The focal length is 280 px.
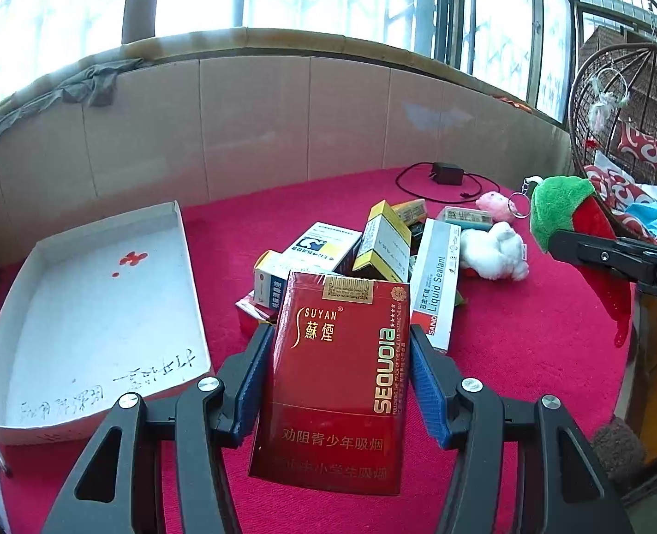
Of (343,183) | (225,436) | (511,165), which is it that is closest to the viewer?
(225,436)

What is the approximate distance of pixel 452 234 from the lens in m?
0.296

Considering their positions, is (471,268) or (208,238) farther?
(208,238)

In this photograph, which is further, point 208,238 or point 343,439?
point 208,238

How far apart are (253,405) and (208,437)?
25 millimetres

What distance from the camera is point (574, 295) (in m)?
0.277

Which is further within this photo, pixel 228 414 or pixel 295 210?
pixel 295 210

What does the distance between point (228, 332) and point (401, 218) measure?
9.58 inches

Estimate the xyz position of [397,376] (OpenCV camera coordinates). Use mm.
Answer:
(25, 39, 94)

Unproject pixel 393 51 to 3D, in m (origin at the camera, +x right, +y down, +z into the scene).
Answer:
(0.149, -0.511, 0.518)

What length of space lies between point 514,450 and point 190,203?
1.764 ft

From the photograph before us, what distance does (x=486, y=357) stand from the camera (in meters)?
0.216

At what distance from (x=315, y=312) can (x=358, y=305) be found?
1.7 cm

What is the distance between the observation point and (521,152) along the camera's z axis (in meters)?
1.020

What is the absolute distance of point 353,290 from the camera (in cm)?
11.4

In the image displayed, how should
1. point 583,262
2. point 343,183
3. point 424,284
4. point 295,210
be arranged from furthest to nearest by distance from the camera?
point 343,183
point 295,210
point 424,284
point 583,262

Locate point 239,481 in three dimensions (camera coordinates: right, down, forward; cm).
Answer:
(-5.7, 13.4, 13.4)

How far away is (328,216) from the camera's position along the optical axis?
424 mm

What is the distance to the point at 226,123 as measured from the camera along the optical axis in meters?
0.406

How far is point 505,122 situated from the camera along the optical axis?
834 millimetres

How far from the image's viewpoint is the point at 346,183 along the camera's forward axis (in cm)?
54.2

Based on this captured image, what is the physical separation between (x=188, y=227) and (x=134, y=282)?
0.454ft

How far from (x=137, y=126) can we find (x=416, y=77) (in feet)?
1.962
